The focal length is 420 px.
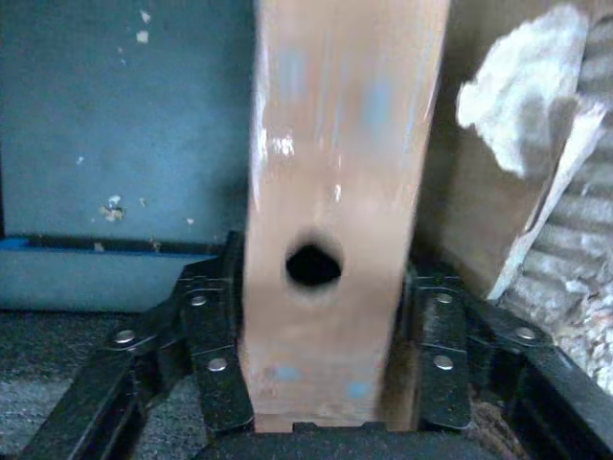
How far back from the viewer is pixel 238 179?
219mm

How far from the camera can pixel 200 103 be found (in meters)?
0.207

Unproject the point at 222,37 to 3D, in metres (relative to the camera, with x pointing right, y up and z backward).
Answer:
(-0.041, 0.093, -0.201)

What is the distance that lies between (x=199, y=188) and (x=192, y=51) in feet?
0.220

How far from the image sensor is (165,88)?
0.667ft

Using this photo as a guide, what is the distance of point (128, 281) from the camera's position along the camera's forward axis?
0.220m

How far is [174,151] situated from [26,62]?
7.9 cm

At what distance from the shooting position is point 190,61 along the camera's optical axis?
20.2cm

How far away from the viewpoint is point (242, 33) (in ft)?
0.663

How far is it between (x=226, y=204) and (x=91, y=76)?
0.295 ft

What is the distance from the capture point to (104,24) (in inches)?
7.60

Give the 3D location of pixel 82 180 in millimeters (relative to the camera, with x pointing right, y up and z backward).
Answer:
(-115, 25, -209)

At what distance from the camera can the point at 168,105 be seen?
20.6 cm

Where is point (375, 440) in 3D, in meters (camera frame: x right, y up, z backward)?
(0.011, -0.035, -0.069)

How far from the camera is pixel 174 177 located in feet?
0.704

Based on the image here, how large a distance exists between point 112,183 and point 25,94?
0.057 metres

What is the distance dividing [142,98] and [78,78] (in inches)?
1.23
